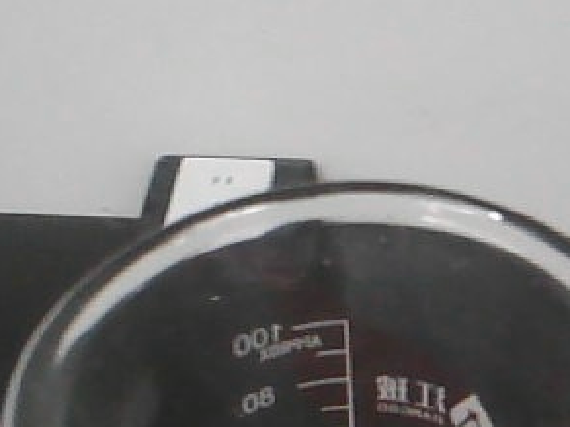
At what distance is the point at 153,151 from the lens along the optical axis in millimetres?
910

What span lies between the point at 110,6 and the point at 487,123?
1.110 ft

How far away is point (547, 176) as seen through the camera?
2.661ft

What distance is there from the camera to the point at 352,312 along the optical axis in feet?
0.406

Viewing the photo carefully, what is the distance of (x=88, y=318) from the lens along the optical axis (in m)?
0.110

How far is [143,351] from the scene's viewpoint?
0.116m

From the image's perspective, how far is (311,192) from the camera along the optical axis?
126 mm

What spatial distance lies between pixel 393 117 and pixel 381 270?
71.4cm

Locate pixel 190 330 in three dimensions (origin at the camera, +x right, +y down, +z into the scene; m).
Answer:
(-0.012, 0.014, 0.120)

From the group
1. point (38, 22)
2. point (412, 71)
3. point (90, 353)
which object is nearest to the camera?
point (90, 353)

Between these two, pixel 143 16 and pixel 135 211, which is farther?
pixel 135 211

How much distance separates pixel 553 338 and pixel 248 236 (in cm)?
3.9

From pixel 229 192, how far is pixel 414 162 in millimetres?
165

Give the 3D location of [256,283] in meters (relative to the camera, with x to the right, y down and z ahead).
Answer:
(-0.004, 0.009, 0.121)

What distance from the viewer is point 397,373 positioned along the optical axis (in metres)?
0.127

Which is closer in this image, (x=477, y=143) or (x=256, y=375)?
(x=256, y=375)

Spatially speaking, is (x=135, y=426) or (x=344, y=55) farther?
(x=344, y=55)

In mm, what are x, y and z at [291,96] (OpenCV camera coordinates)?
(6, -102, 841)

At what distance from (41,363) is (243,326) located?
2.7 cm

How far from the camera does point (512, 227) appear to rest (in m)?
0.115

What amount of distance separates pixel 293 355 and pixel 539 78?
0.688 meters

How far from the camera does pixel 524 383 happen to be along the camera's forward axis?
118 mm

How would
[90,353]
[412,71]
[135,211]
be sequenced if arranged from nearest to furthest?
[90,353]
[412,71]
[135,211]
